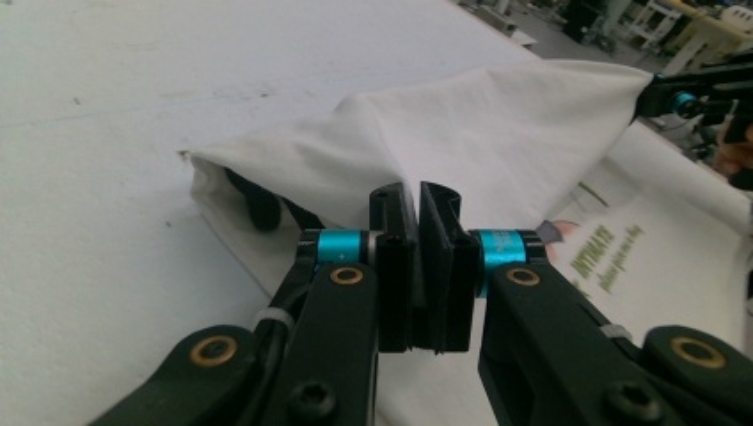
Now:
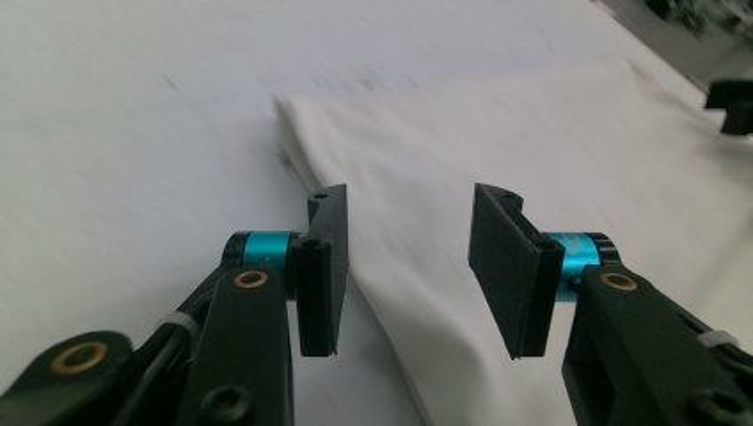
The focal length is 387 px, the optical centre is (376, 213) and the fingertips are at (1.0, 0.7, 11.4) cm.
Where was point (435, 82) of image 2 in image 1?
[331, 91]
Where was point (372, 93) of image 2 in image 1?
[270, 103]
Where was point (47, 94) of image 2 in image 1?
out of view
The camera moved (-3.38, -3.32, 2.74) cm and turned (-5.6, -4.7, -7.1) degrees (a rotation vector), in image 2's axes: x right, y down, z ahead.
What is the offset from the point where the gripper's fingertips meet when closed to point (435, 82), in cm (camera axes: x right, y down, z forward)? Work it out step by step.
Match in image 1: (331, 91)
Lens distortion: small
With the camera's turn undone = (331, 91) rotated by (5.6, 4.7, 7.1) degrees = (380, 46)
Shift in x = 380 - 435 = -55 px
Pixels from centre = 380 - 376 = 4 px
Depth = (focal length * move right - pixels from centre * move ahead) / shift = (387 * (-3.38) - 4 * 2.74) / (-55) = (-1308.06 - 10.96) / (-55) = -1319.02 / (-55) = 24.0 cm
Right of the camera = (x - centre x) * depth / focal length = (435 - 376) * 24.0 / 387 = 3.7 cm
Down from the camera = (y - centre y) * depth / focal length = (82 - 213) * 24.0 / 387 = -8.1 cm
From the fingertips = (right, down, depth) - fingertips = (3.7, -8.1, 24.0) - (1.0, 0.7, 11.4) = (2.7, -8.8, 12.6) cm
Between the fingers? no
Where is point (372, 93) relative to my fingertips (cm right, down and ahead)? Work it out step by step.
Match in image 1: (270, 103)
Lens distortion: small
With the camera's turn undone = (270, 103) rotated by (5.6, 4.7, 7.1) degrees = (317, 53)
Shift in x = 317 - 372 = -55 px
Pixels from centre = 317 - 376 = -59 px
Depth = (focal length * move right - pixels from centre * move ahead) / shift = (387 * (-3.38) - (-59) * 2.74) / (-55) = (-1308.06 - (-161.66)) / (-55) = -1146.4 / (-55) = 20.8 cm
Right of the camera = (x - centre x) * depth / focal length = (372 - 376) * 20.8 / 387 = -0.2 cm
Down from the camera = (y - centre y) * depth / focal length = (93 - 213) * 20.8 / 387 = -6.4 cm
From the fingertips = (right, down, depth) - fingertips = (-0.2, -6.4, 20.8) - (1.0, 0.7, 11.4) = (-1.2, -7.1, 9.4) cm
Between the fingers? no
